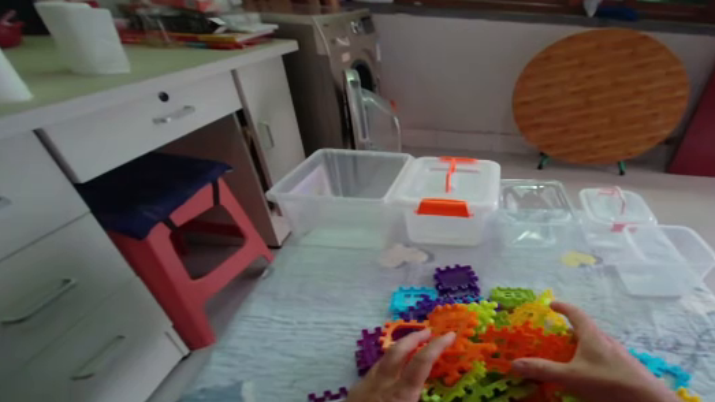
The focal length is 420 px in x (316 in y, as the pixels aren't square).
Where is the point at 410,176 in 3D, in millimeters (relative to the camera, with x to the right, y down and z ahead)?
(85, -49, 651)

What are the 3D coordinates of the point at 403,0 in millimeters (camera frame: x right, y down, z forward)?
(221, -1194, 1957)

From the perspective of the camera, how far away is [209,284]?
3.714 feet

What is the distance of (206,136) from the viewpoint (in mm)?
1174

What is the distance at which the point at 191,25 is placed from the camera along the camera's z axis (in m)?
1.208

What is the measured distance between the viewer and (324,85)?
152.9cm

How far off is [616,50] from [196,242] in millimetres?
1915

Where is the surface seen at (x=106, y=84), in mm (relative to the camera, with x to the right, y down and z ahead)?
(-383, -251, 845)

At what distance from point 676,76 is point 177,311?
2.161 metres

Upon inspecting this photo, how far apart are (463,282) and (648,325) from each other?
0.239 metres

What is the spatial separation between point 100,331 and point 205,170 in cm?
46.6

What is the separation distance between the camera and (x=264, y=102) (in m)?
1.292

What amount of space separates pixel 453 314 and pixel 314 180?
15.67 inches

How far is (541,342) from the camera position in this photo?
0.364 m

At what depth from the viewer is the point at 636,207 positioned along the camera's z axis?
56.9 centimetres

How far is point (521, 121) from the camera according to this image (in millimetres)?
2002

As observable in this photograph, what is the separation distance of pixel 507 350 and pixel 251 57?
1129mm

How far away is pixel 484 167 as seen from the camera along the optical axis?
676 mm
